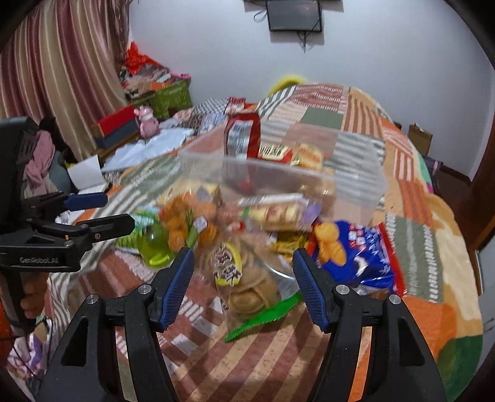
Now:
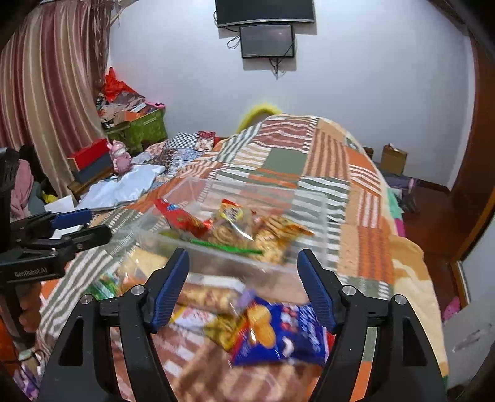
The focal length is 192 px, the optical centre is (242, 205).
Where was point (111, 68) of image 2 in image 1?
[133, 43]
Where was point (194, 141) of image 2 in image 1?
[224, 106]
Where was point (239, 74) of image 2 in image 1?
[266, 47]
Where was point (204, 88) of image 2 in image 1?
[231, 59]
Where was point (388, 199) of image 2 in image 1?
[419, 163]
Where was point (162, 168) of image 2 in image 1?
[192, 131]
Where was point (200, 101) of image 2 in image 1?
[227, 72]
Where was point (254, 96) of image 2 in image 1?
[282, 68]
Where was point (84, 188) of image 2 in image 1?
[109, 152]
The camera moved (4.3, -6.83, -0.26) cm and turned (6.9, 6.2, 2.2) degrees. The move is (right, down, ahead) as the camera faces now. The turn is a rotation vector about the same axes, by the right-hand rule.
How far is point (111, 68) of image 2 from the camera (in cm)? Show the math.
Same point in image 1: (133, 43)
Lens distortion: too large to triangulate
Depth ~ 133.6 cm
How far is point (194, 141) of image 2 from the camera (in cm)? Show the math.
Same point in image 1: (224, 106)
Lens distortion: too large to triangulate
Depth ~ 103.4 cm
